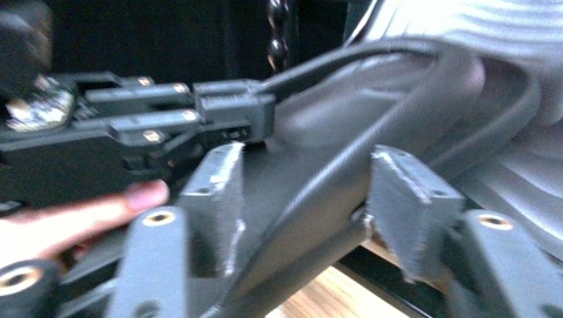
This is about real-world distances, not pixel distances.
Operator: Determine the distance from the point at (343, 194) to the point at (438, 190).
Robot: 4.3 centimetres.
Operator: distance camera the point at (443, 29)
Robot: 26.8 centimetres.
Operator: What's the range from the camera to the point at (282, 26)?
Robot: 21.0 centimetres.
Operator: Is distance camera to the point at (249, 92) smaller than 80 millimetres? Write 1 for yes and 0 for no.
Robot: 0
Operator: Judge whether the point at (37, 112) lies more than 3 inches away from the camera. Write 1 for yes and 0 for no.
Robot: 1
